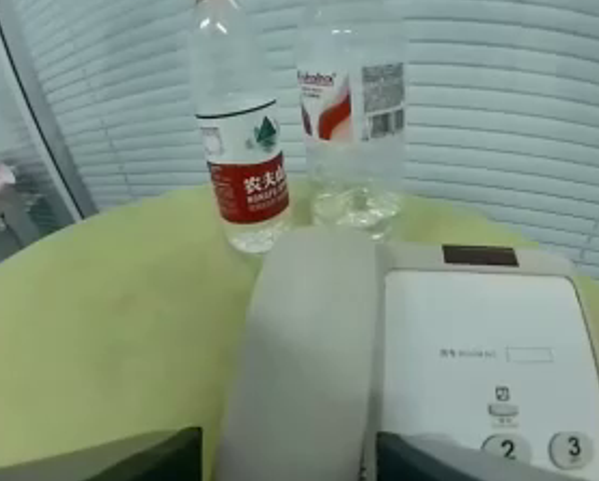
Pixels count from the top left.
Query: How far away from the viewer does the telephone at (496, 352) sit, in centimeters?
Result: 12.3 centimeters
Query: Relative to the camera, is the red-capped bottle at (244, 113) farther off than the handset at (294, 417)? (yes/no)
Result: yes
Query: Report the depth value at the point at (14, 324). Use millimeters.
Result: 250 millimeters
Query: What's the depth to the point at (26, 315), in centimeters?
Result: 26.0 centimeters
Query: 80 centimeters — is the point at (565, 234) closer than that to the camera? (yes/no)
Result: yes
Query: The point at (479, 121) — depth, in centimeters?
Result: 33.7 centimeters
